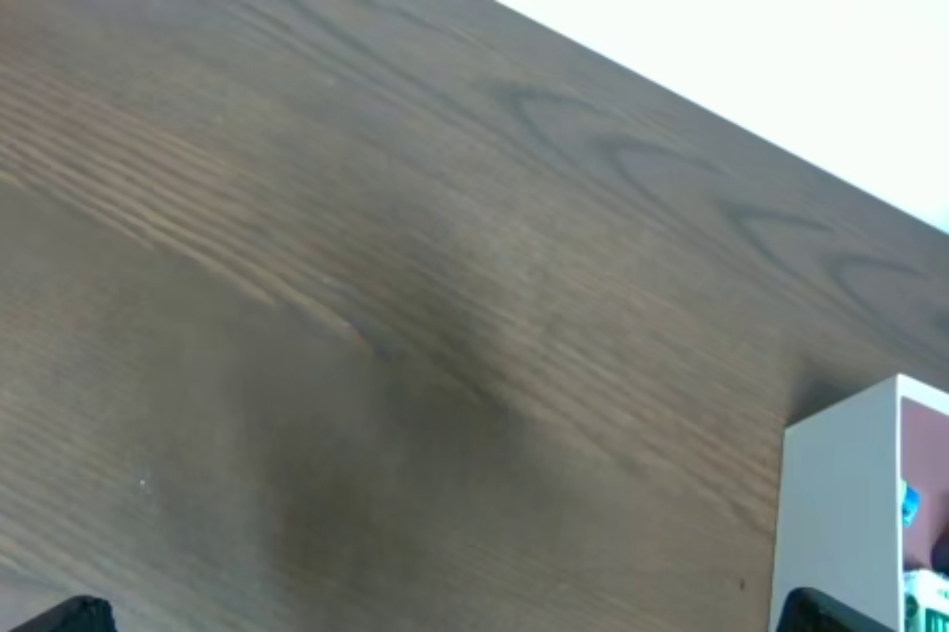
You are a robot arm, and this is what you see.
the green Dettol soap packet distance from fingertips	0.438 meters
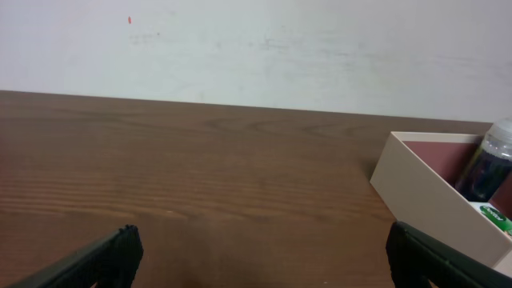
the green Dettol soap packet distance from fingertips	0.386 meters
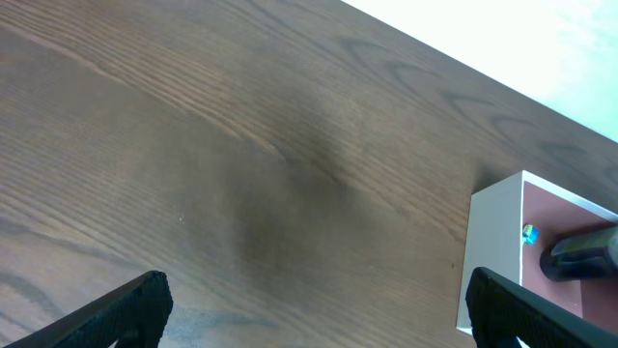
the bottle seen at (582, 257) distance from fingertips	0.429 meters
